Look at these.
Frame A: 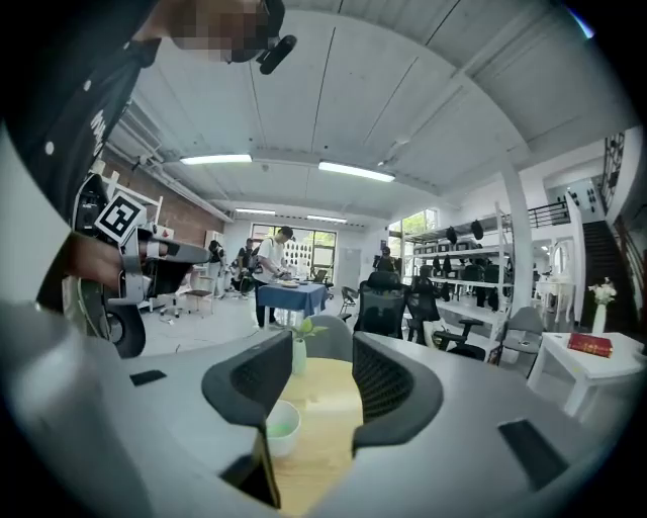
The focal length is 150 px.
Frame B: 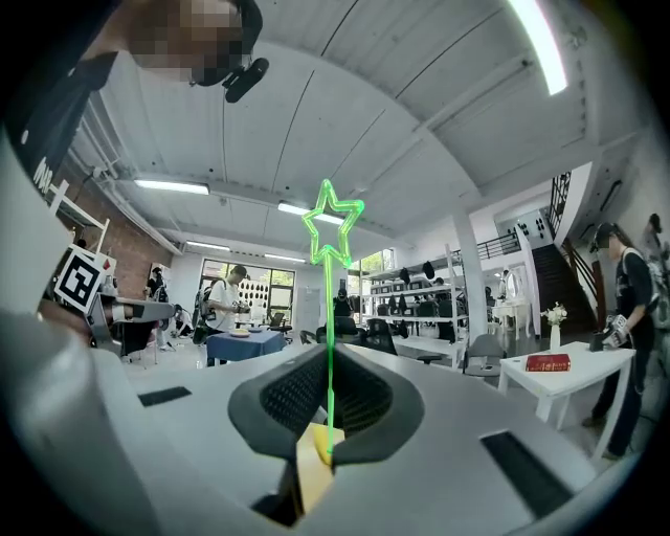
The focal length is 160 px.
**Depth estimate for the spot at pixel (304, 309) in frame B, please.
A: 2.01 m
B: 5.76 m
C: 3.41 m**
B

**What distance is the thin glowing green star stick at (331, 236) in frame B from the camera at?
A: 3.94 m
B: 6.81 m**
A

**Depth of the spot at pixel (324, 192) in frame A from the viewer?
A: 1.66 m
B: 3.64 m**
B

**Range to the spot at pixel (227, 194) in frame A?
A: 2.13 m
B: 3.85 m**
B

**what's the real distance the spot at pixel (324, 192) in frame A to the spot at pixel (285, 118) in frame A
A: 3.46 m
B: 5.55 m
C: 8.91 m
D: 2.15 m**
D

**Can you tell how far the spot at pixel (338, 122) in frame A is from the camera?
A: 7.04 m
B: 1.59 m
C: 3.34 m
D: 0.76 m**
B

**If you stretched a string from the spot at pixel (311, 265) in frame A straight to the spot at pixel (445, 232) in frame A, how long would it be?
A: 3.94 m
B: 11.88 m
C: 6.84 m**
A

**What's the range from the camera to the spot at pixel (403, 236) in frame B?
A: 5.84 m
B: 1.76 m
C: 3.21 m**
C

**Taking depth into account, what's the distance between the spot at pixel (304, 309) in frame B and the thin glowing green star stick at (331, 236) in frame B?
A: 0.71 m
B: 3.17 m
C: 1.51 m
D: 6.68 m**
B

